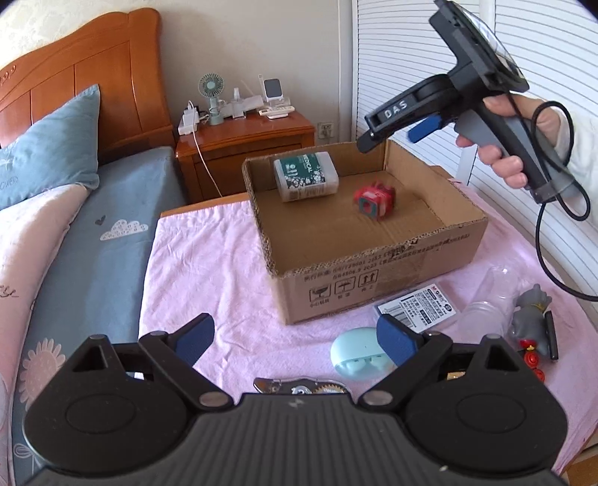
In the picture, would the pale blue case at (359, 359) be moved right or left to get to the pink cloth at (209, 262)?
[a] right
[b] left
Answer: [b] left
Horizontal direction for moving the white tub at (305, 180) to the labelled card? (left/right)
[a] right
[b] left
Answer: [a] right
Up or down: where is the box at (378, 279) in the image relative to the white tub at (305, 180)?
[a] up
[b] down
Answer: [b] down
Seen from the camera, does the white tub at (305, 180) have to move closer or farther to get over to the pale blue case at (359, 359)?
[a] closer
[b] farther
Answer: [a] closer
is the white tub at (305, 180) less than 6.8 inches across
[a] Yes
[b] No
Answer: [a] Yes
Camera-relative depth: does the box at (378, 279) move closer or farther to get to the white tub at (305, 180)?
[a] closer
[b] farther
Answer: [b] farther
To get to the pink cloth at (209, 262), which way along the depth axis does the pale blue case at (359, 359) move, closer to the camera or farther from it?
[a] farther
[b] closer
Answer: [a] farther
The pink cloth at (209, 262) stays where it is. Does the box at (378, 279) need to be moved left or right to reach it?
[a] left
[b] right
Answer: [a] left
